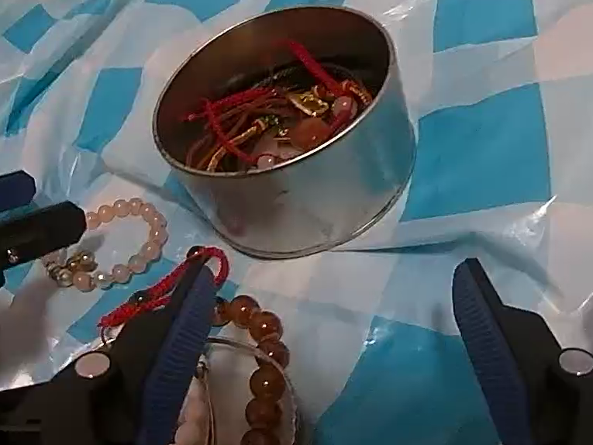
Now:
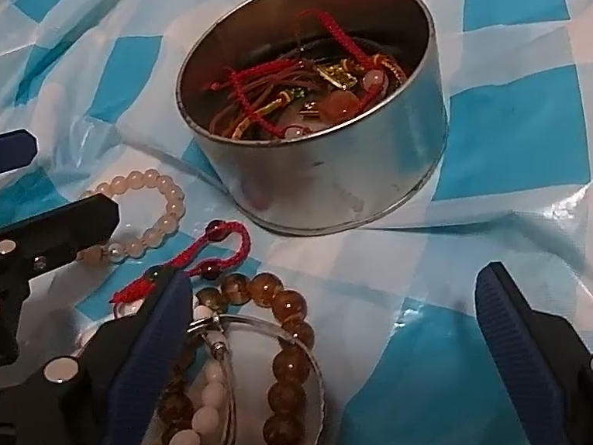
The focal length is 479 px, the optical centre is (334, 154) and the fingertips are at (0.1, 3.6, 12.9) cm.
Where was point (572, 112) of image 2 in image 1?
[535, 129]
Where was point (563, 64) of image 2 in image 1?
[528, 82]
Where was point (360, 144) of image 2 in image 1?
[327, 170]
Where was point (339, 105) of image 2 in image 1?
[310, 132]
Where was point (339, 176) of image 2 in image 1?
[309, 201]
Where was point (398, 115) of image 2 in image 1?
[362, 140]
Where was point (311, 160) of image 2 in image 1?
[279, 189]
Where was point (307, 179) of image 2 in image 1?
[278, 205]
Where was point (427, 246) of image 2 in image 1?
[396, 265]
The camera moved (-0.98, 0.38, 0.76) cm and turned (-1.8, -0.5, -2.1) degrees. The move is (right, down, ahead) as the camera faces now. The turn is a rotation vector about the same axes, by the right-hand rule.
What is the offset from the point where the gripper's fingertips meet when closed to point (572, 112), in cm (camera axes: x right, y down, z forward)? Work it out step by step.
Same point in image 1: (535, 129)
Lens distortion: too large to triangulate
Estimated depth ≈ 15.8 cm
Right of the camera ≈ 8.6 cm
Down from the camera ≈ -1.5 cm
From the fingertips = (right, down, depth) - fingertips = (8.6, -1.5, 15.8) - (0.1, 3.6, 12.9) = (8.5, -5.1, 2.9) cm
Would closing now pinch that exact spot? no
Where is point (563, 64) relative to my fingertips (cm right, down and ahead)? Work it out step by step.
Same point in image 1: (528, 82)
Lens distortion: too large to triangulate
Estimated depth ≈ 17.1 cm
Right of the camera ≈ 9.1 cm
Down from the camera ≈ -3.5 cm
From the fingertips = (right, down, depth) - fingertips = (9.1, -3.5, 17.1) - (0.1, 3.6, 12.9) = (9.0, -7.1, 4.2) cm
Would closing now pinch that exact spot? no
